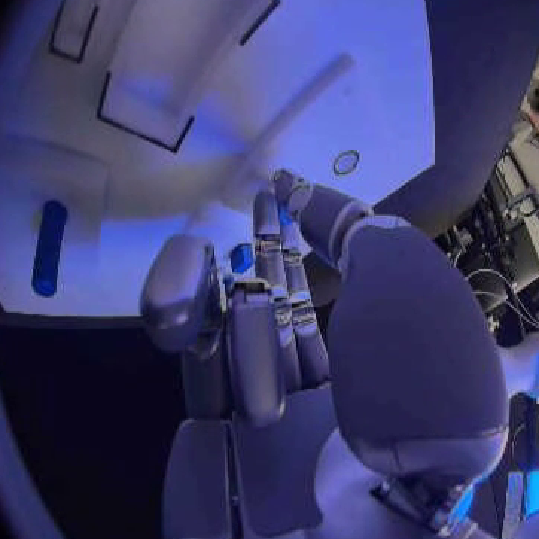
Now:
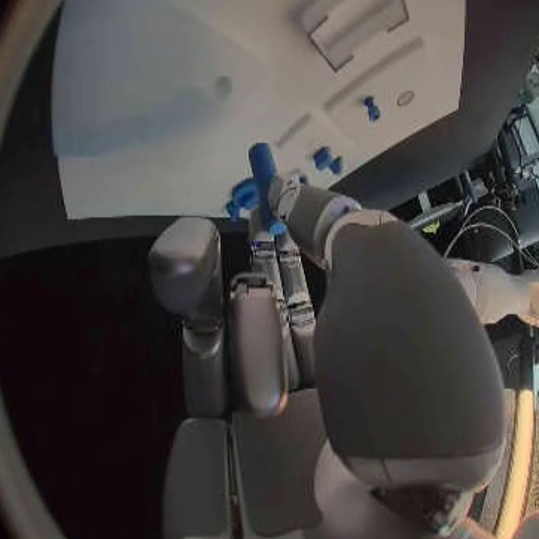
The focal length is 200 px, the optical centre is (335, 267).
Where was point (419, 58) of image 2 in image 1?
[354, 92]
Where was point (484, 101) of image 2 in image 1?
[469, 148]
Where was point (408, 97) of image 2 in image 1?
[351, 160]
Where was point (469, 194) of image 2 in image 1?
[458, 245]
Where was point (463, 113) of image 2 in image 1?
[443, 168]
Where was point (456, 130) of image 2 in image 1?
[435, 189]
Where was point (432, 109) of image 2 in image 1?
[397, 169]
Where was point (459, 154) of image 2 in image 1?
[442, 214]
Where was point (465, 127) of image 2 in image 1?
[447, 184]
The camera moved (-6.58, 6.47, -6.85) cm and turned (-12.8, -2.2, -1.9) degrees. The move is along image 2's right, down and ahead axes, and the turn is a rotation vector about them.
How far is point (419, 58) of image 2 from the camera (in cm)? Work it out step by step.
Same point in image 1: (354, 92)
Lens distortion: too large to triangulate
Estimated depth ≈ 14.8 cm
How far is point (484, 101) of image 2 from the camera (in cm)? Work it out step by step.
Same point in image 1: (469, 148)
Lens distortion: too large to triangulate
Estimated depth ≈ 24.1 cm
